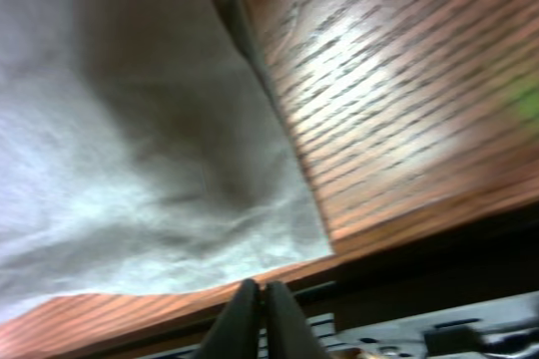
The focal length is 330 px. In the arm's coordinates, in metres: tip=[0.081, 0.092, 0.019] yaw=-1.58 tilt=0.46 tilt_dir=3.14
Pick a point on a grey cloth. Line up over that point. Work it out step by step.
Grey cloth: at (128, 190)
Going straight down, the gripper lands at: (261, 217)
Error right in the picture ~ -0.041 m
Error up in the picture ~ 0.015 m
Picture right, in the arm's axes = (cos(yaw), sin(yaw)) = (cos(-1.58), sin(-1.58)) = (-0.009, -1.000)
Picture up, in the arm's axes = (-sin(yaw), cos(yaw)) = (1.000, -0.009)
Move = error right * picture right + error up * picture up = -0.041 * (-0.009, -1.000) + 0.015 * (1.000, -0.009) = (0.015, 0.041) m
Target = tip + move = (0.081, 0.092) + (0.015, 0.041) = (0.096, 0.133) m
Distance to move = sqrt(0.015**2 + 0.041**2) = 0.044 m
Lined up already (within 0.02 m)? 0.044 >= 0.02, so no
